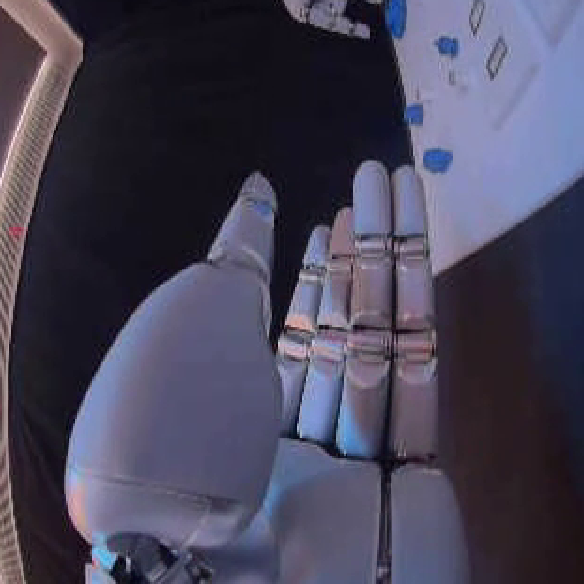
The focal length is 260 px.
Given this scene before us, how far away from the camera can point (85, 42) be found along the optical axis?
1154 mm

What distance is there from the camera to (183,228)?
77.1cm

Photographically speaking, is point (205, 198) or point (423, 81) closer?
point (423, 81)

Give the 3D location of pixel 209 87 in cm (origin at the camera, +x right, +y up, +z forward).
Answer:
(-29.9, 64.3, 82.7)

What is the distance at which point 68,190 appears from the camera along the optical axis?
0.974m

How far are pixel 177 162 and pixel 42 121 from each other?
1.331 meters

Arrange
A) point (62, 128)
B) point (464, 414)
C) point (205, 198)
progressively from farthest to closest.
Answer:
point (62, 128), point (205, 198), point (464, 414)

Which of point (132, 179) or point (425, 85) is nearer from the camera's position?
point (425, 85)

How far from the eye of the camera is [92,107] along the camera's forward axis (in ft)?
3.374

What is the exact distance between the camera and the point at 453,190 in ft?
0.685

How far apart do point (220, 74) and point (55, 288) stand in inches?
44.49

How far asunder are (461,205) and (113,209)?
44.50 inches

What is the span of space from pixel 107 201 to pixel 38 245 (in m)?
0.698

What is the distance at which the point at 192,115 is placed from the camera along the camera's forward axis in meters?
0.827

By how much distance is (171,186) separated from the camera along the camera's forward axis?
2.637 ft

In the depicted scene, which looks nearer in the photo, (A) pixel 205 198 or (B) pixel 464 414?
(B) pixel 464 414

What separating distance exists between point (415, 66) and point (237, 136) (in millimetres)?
644

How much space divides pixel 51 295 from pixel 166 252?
2.607 feet

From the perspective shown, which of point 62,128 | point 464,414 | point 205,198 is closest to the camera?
point 464,414

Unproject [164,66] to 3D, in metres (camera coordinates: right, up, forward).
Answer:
(-0.569, 0.866, 0.913)

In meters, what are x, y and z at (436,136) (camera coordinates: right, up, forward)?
(0.155, 0.126, 0.227)

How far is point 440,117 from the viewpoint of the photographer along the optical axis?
21.3cm

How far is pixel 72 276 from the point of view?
2.863 ft
